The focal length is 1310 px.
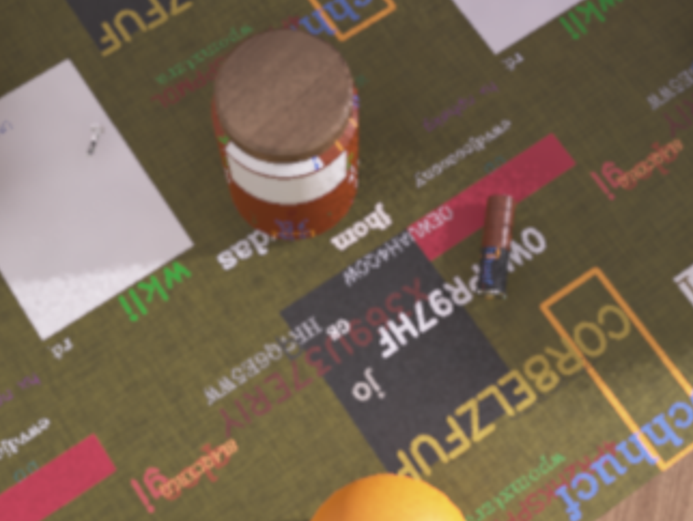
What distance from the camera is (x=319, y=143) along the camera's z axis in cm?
54.6

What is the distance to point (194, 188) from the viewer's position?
0.662 metres

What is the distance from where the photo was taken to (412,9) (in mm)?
690

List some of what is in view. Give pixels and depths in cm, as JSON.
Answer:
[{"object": "battery", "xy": [496, 246], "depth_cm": 63.8}, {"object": "jar", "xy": [287, 132], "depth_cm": 54.6}]

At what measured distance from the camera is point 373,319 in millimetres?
642

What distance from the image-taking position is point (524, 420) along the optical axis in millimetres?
628
